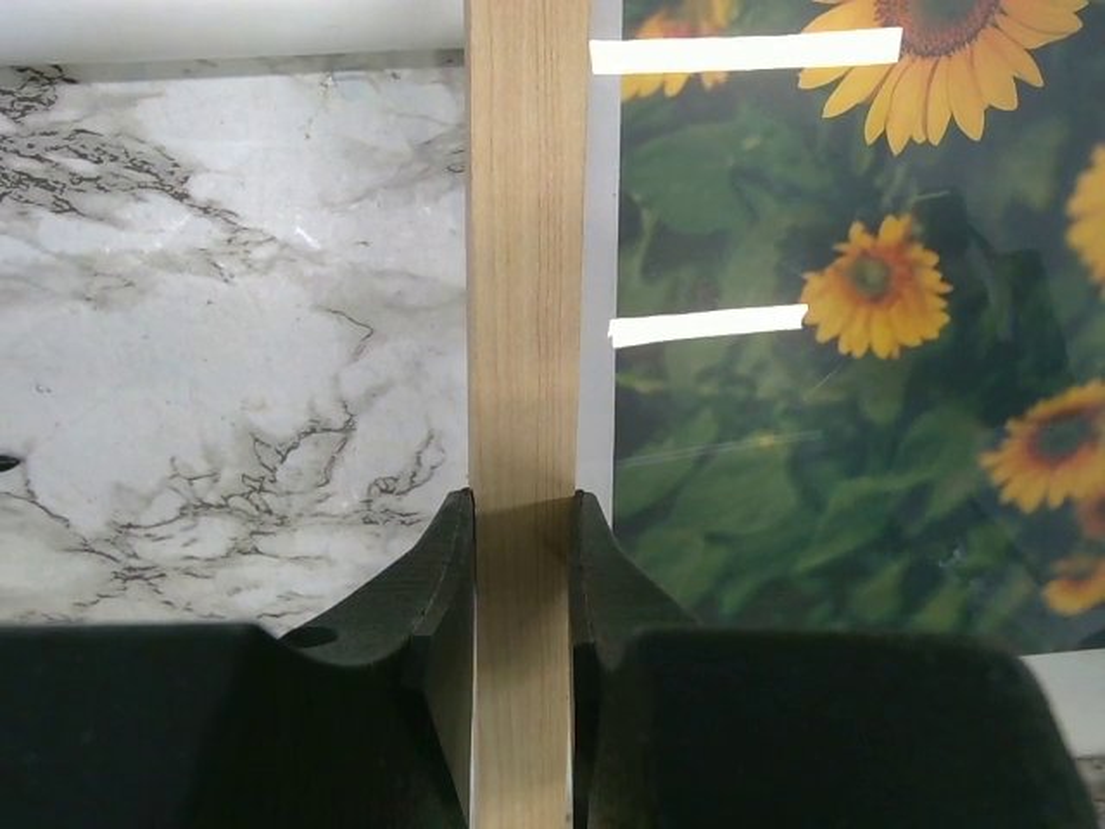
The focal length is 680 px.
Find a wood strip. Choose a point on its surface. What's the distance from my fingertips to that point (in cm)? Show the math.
Where the fingertips would meet: at (527, 508), depth ≈ 14.9 cm
Wood strip: at (527, 44), depth ≈ 11.7 cm
Forward = object depth − fingertip depth = 11.7 − 14.9 = -3.2 cm
Right of the fingertips ≈ 0.1 cm
Down from the fingertips ≈ -8.5 cm
Distance = √(forward² + right² + down²) = √((-3.2)² + 0.1² + (-8.5)²) = 9.1 cm
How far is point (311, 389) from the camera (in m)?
0.199
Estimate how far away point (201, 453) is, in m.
0.199
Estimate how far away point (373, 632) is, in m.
0.075
